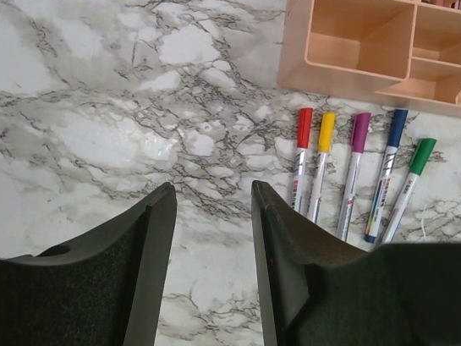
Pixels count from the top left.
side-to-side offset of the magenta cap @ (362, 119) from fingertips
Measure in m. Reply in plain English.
Just about 0.142 m right.
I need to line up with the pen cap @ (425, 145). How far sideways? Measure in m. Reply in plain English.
Roughly 0.209 m right.
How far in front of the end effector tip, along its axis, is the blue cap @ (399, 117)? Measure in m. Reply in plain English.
0.154 m or so.
